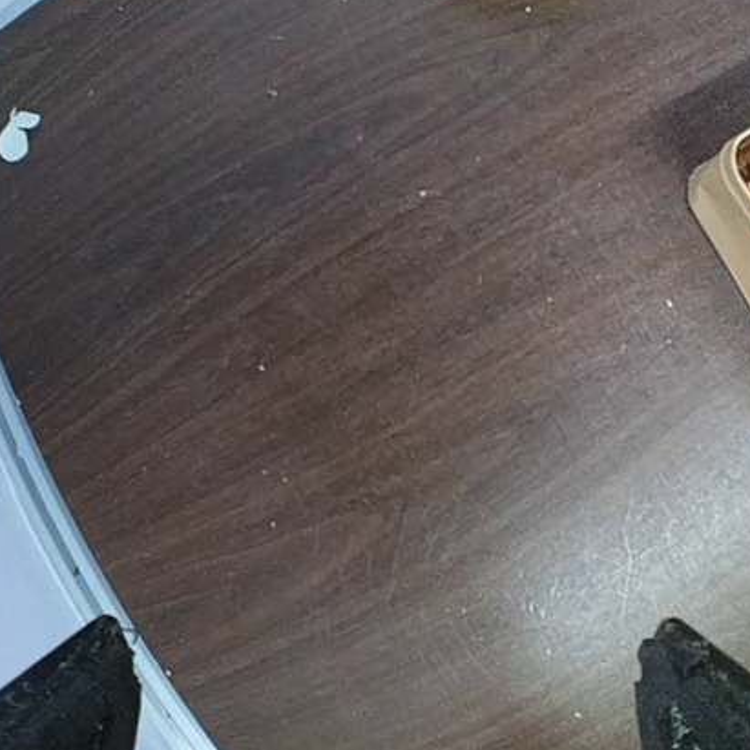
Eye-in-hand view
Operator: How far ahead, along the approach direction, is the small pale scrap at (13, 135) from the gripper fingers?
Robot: about 31.1 cm
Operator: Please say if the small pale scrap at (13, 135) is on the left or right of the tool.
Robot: left
